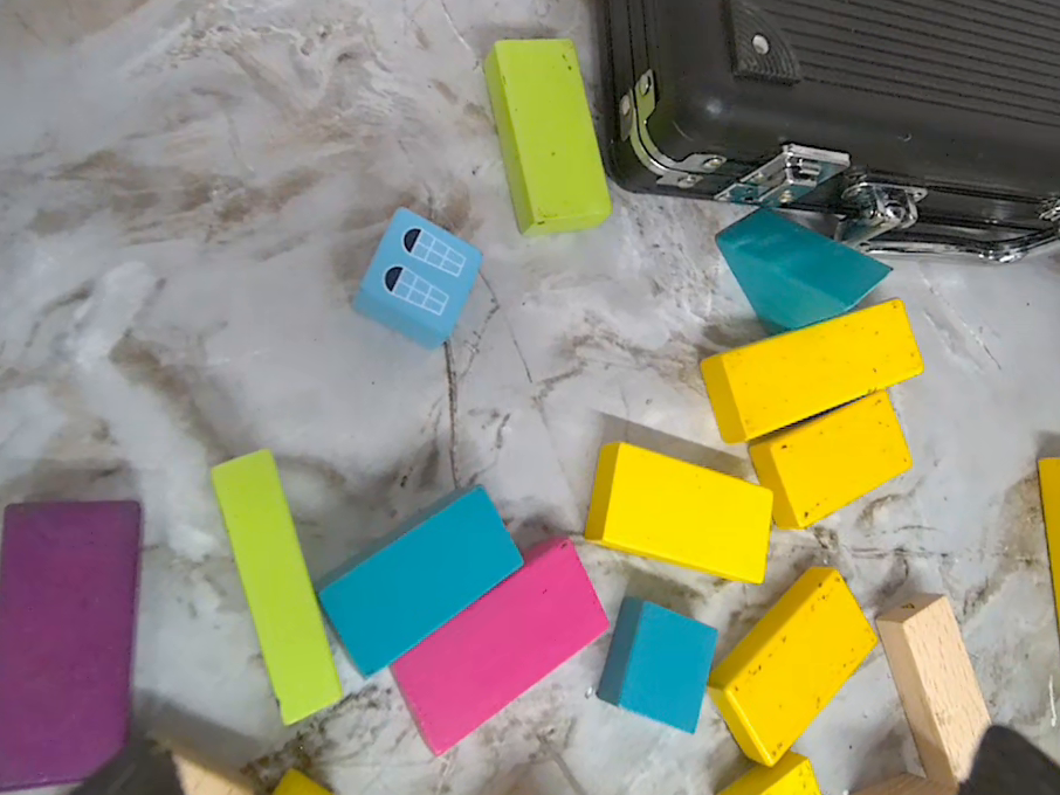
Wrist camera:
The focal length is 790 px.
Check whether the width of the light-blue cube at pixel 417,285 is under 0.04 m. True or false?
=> true
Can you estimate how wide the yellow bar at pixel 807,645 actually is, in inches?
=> Around 1.3 in across.
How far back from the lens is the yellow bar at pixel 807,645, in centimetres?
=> Depth: 26.2 cm.
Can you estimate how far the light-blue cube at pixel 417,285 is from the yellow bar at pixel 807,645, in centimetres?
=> Estimated: 16.9 cm.
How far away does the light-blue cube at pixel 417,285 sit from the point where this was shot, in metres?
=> That's 0.229 m.
